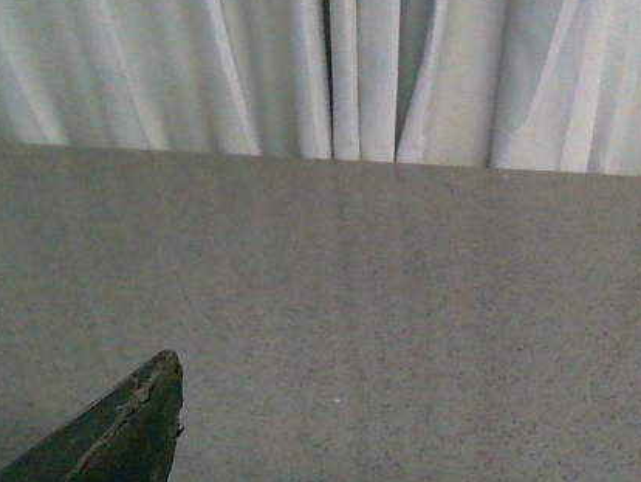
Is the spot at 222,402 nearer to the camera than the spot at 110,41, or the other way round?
Should be the spot at 222,402.
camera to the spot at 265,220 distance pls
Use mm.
It's about 622 mm away.
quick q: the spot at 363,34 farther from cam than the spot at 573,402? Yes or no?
Yes
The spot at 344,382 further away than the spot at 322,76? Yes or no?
No
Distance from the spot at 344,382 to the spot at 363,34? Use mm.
They're about 352 mm apart.
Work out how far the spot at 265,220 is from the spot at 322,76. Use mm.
Roughly 171 mm.
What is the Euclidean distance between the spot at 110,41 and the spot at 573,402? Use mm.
The distance is about 615 mm.
